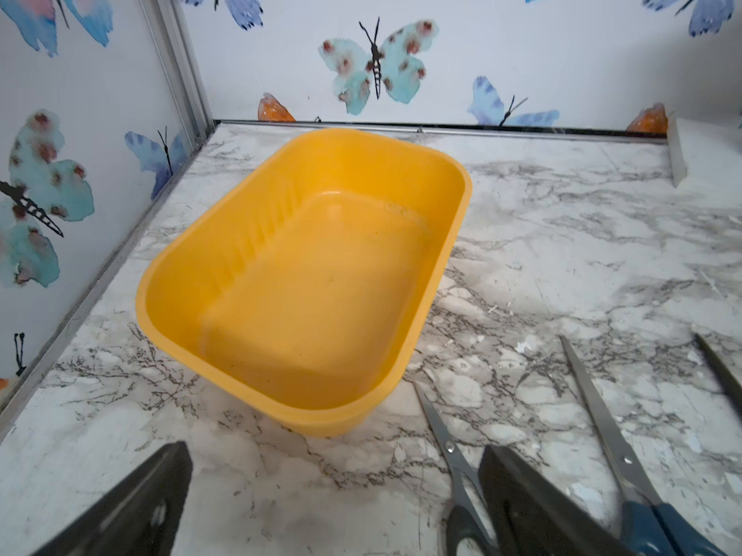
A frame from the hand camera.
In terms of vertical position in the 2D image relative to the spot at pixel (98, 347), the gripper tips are further down.
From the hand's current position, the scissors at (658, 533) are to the right.
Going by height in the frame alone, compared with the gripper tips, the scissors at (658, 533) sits lower.
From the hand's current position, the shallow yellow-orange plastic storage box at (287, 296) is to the left.
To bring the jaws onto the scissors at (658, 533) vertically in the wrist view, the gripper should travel 8.8 centimeters down.
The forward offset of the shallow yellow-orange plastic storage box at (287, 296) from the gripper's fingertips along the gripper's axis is 16.4 centimeters.
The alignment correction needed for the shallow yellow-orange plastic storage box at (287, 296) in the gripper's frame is 3.8 centimeters left and 3.8 centimeters down.
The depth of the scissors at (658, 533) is 15.6 centimeters.
